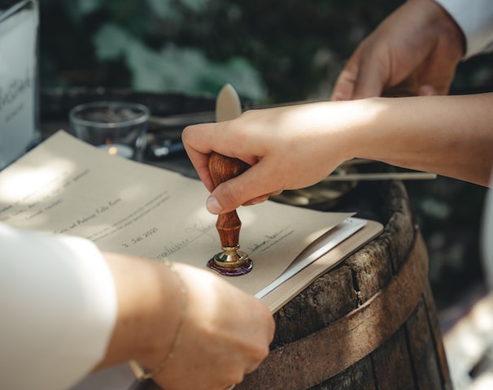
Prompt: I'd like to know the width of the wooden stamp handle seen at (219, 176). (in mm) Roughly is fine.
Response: 26 millimeters

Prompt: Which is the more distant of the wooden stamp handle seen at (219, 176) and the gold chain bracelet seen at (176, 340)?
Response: the wooden stamp handle

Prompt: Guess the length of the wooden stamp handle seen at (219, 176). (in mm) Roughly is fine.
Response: 61 millimeters

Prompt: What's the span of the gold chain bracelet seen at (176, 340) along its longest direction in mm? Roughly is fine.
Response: 60 millimeters

